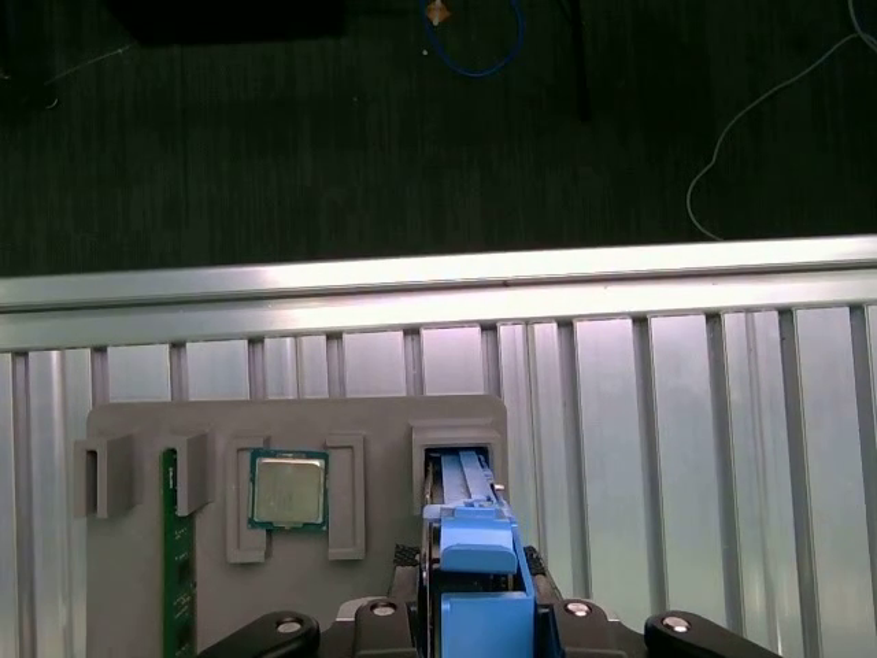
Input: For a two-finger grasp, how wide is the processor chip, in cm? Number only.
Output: 3.5
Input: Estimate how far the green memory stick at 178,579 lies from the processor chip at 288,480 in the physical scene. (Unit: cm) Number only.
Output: 6.7
